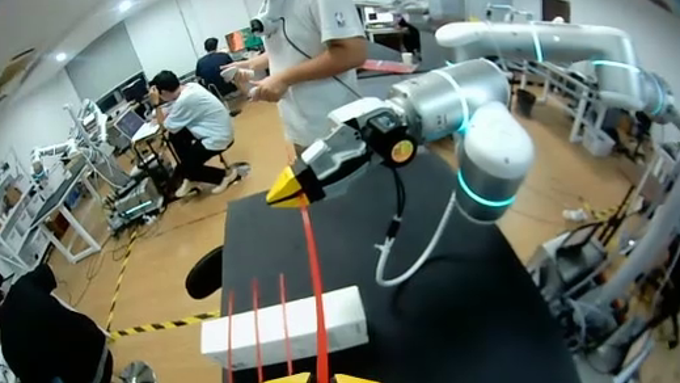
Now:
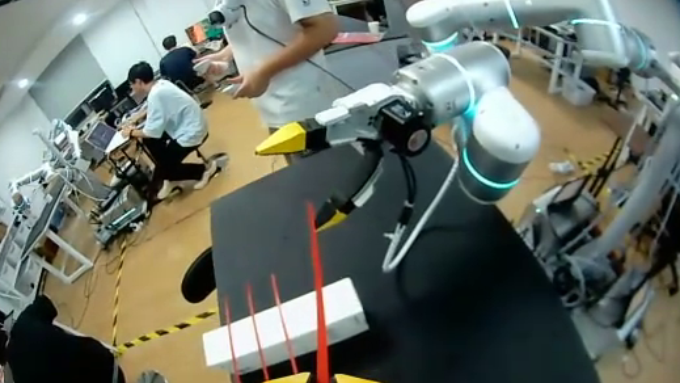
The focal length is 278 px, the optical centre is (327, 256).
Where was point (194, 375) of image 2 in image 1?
[182, 374]
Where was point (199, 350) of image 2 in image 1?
[194, 348]
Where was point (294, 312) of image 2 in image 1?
[295, 313]
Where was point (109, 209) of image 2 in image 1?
[125, 197]
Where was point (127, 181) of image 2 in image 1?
[148, 173]
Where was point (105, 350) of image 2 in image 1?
[98, 331]
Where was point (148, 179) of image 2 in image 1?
[168, 175]
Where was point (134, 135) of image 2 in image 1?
[162, 129]
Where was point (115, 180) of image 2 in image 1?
[136, 170]
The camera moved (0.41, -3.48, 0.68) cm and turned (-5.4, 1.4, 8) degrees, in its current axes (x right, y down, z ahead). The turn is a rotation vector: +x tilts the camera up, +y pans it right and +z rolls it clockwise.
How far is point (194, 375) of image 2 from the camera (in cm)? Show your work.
In image 1: (182, 374)
Lens distortion: too large to triangulate
Depth by eye ~ 134.0 cm
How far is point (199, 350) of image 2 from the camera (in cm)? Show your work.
In image 1: (194, 348)
Lens distortion: too large to triangulate
Depth by eye ~ 141.3 cm
